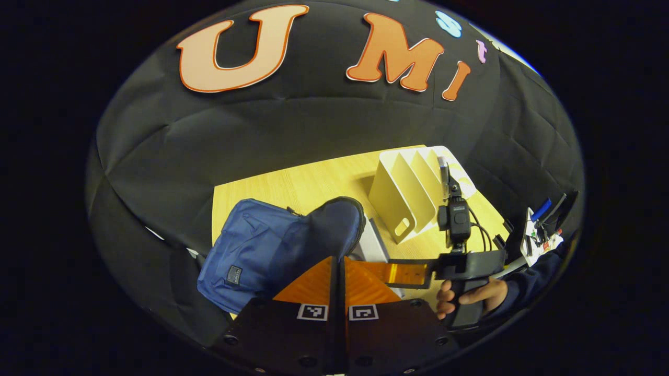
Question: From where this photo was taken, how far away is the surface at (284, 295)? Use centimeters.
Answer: about 8.0 cm

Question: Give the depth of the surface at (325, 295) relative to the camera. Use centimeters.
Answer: about 8.3 cm

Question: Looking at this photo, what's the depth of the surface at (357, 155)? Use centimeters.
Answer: about 74.0 cm

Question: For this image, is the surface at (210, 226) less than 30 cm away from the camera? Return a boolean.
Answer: false

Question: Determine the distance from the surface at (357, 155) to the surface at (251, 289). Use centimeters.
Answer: about 69.5 cm

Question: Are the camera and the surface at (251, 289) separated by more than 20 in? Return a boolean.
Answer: false

